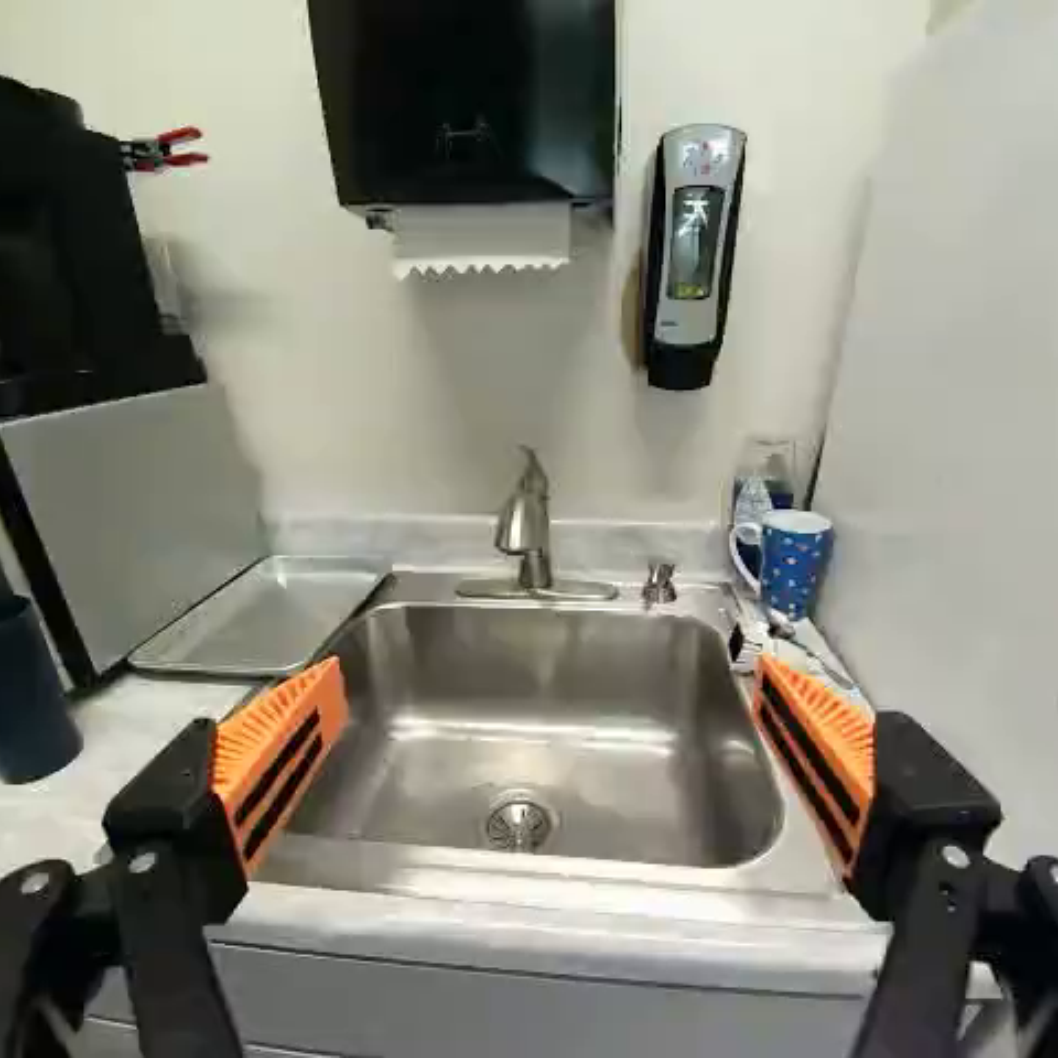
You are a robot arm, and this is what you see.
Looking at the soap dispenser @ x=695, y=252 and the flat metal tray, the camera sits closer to the soap dispenser.
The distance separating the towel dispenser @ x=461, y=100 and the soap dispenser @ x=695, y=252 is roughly 31 centimeters.
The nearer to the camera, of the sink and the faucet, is the faucet.
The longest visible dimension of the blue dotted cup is 15 centimeters.
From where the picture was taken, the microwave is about 66 centimeters away.
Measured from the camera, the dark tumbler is 46 centimeters away.
